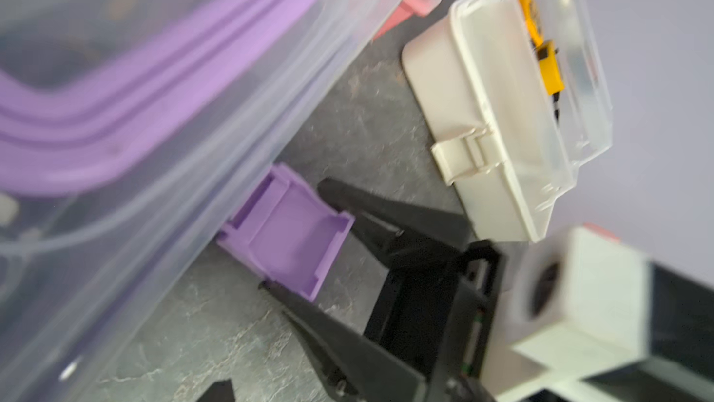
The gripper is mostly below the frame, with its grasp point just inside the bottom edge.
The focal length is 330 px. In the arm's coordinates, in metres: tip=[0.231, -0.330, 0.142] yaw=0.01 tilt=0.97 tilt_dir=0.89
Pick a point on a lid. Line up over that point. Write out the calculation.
Lid: pixel (49, 123)
Spot straight below the gripper: (185, 348)
Gap right in the image ≈ -0.071 m
Gap up in the image ≈ 0.059 m
Image right, in the arm's axes = (cos(yaw), sin(yaw)) = (cos(0.01), sin(0.01)) = (1.000, 0.010)
Image up, in the arm's axes = (-sin(yaw), cos(yaw)) = (-0.010, 1.000)
Move = gap right × image right + gap up × image up = -0.071 × (1.000, 0.010) + 0.059 × (-0.010, 1.000) = (-0.072, 0.058) m
Goal = tip + move = (0.231, -0.330) + (-0.072, 0.058) = (0.159, -0.272) m
Length of the move = √((-0.072)² + 0.058²) = 0.092 m
Lined up before the move (within 0.02 m)? 0.092 ≥ 0.02, so no
